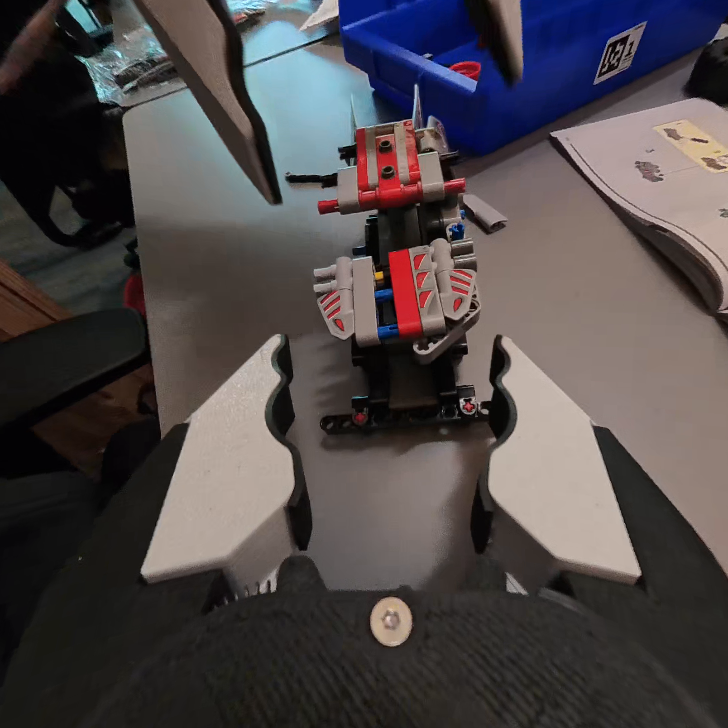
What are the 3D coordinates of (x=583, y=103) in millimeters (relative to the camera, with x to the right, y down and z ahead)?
(187, -219, 294)

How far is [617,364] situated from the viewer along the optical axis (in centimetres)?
17.2

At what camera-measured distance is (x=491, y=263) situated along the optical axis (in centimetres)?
22.4

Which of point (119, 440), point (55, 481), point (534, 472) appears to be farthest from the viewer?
point (119, 440)

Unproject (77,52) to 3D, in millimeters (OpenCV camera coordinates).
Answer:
(-651, -719, 903)

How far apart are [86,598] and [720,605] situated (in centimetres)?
9.6

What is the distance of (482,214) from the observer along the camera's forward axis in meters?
0.241

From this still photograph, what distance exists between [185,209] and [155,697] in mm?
354

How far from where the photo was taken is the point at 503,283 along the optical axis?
215 millimetres

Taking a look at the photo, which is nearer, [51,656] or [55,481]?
[51,656]

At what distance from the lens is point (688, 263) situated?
0.602 feet

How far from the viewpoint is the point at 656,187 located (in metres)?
0.226

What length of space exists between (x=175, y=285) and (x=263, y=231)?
0.247 feet

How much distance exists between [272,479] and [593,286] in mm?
207

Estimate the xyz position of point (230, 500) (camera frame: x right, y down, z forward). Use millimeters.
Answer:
(-25, 26, 72)

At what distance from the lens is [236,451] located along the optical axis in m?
0.083

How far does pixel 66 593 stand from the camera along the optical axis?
0.195 ft

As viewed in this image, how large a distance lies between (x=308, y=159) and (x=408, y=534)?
12.71 inches

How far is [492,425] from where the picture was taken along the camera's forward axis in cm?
10.5

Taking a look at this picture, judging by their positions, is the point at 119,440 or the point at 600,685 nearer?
the point at 600,685

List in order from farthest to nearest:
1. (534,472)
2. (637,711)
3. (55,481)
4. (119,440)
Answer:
(119,440) > (55,481) > (534,472) > (637,711)

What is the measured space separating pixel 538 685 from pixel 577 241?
241 mm
